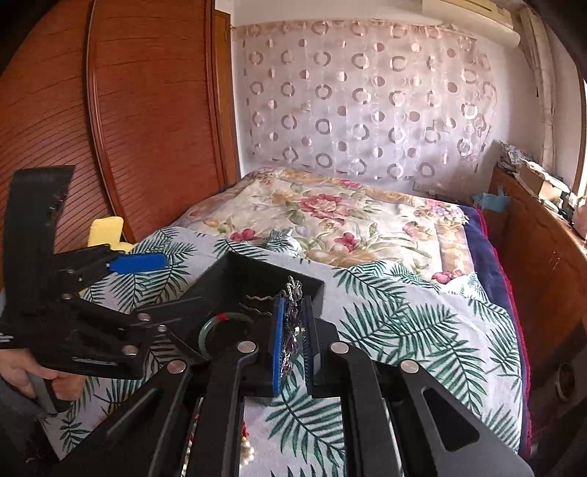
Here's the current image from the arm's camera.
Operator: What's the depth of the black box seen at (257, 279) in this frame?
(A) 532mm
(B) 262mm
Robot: (B)
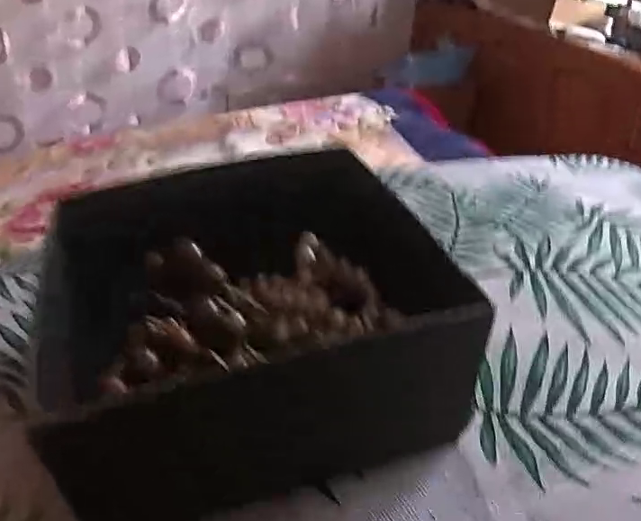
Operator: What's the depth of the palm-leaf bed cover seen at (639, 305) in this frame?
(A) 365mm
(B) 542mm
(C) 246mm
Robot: (C)
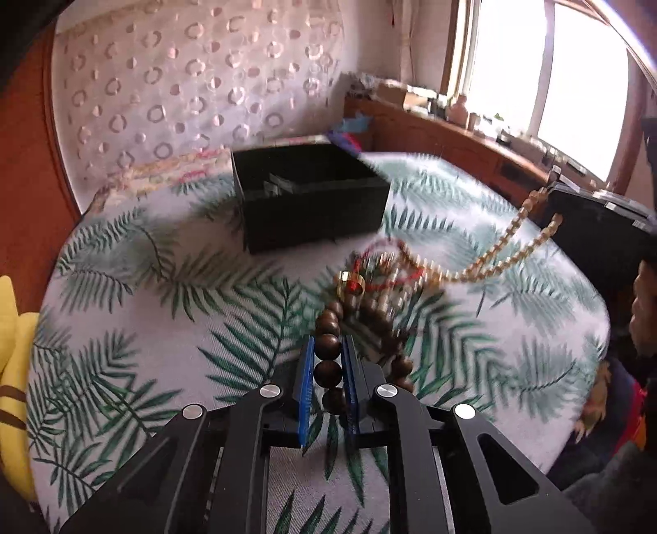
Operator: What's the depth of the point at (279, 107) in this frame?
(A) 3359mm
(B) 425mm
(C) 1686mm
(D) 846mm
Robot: (C)
